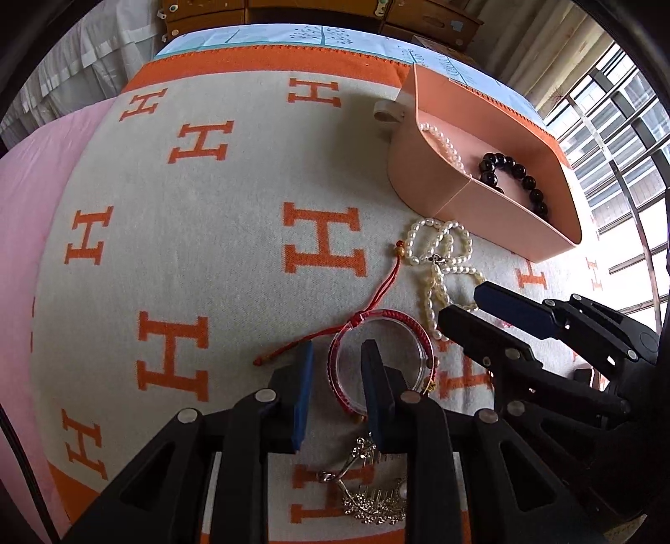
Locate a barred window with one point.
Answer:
(620, 138)

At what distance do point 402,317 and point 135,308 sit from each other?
0.501 feet

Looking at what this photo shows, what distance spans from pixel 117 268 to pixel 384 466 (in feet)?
0.65

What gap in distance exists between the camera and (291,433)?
0.07m

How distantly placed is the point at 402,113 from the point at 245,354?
18.3 cm

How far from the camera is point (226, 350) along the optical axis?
0.395 feet

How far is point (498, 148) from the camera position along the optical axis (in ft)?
0.66

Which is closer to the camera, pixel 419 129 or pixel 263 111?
pixel 419 129

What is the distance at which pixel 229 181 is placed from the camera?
14.4 cm

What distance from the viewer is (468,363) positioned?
0.14 metres

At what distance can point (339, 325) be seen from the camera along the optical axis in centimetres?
13.4

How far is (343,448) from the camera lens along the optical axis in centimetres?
11.7

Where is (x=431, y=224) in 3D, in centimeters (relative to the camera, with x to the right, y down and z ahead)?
(6.4, -3.9, 15.8)

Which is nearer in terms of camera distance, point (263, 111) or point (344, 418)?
point (344, 418)

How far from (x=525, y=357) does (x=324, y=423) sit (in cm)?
10.2

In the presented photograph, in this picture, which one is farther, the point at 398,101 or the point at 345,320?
the point at 398,101

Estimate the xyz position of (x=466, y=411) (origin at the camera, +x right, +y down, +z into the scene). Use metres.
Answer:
(0.084, 0.080, 0.132)

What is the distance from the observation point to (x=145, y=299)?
0.387 feet
